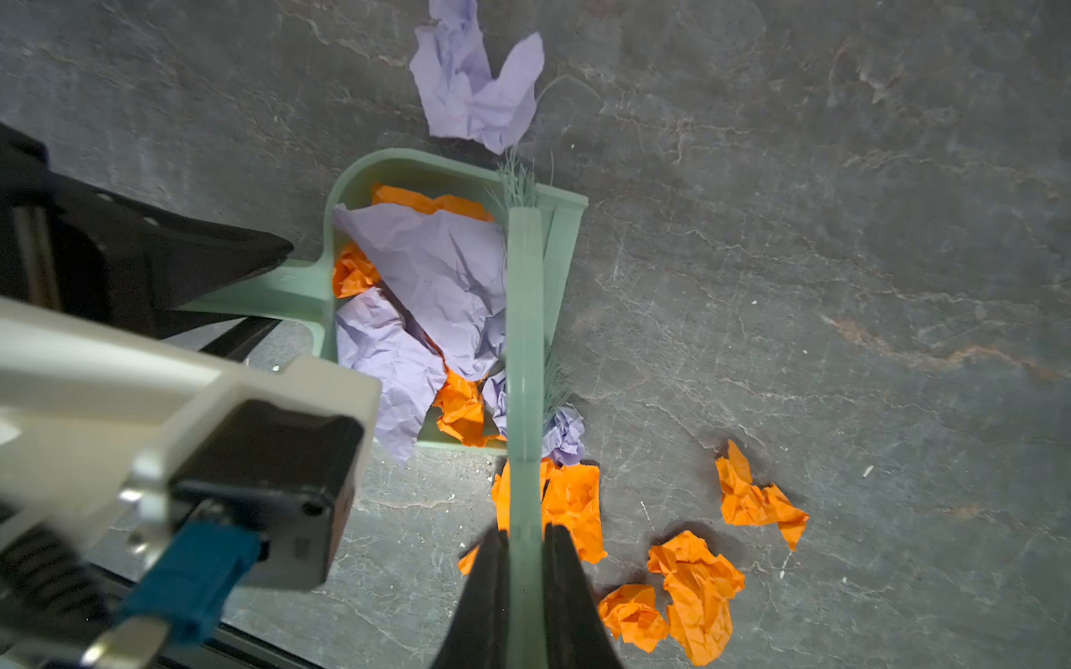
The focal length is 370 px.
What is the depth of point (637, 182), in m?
0.21
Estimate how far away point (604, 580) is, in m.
0.26
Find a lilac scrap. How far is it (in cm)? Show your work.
Position in the image: (477, 107)
Edges: (410, 63), (534, 86)
Size in the image = sqrt((534 - 410)^2 + (86 - 63)^2) = 126 px
Real size: about 6.3 cm
Distance = focal length * real size / size in the image = 370 * 6.3 / 126 = 18.5 cm
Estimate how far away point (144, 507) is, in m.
0.07
